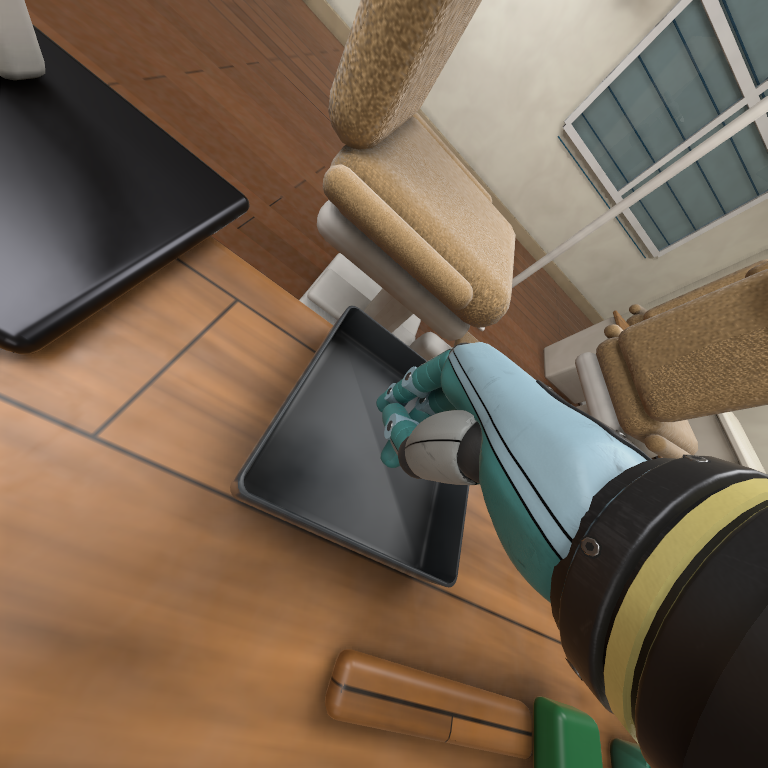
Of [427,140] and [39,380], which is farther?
[427,140]

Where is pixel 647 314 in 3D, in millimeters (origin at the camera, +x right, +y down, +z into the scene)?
(2186, -577, 2261)

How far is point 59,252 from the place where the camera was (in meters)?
0.170

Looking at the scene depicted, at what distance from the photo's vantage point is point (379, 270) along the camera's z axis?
90.2 centimetres

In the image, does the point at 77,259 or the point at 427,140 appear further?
the point at 427,140

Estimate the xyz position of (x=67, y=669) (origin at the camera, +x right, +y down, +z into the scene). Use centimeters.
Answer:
(-15.0, 13.6, 12.9)

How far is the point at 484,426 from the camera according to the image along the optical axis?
91mm

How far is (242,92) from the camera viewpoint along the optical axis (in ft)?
5.525

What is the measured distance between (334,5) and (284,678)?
14.983 feet

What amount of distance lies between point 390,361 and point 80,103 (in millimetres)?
321

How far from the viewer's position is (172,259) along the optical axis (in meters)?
0.215

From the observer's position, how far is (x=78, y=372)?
6.63 inches

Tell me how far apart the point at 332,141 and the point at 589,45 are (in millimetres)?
2457

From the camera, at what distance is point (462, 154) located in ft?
10.401

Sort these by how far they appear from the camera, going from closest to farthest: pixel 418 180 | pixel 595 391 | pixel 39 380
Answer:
pixel 39 380 → pixel 418 180 → pixel 595 391

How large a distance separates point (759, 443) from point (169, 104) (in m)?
4.668

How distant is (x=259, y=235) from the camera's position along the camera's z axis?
4.494 ft

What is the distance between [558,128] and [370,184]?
11.365 ft

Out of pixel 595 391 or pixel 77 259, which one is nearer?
pixel 77 259

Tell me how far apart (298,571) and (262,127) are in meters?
2.356

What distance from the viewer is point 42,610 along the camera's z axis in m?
0.131

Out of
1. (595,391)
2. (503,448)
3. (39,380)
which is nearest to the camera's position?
(503,448)

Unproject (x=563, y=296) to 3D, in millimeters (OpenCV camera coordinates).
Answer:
(2533, -1235, 3845)
